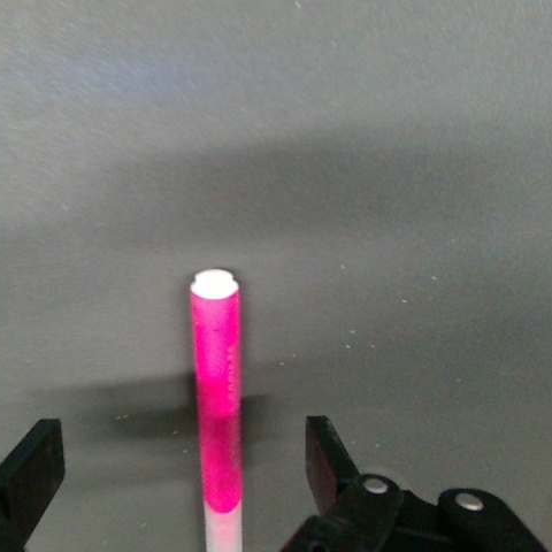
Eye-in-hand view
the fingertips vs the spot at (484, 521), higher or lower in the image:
higher
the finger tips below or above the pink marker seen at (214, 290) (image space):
below
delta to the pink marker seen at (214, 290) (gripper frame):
right 0.4in, up 2.4in, back 0.4in
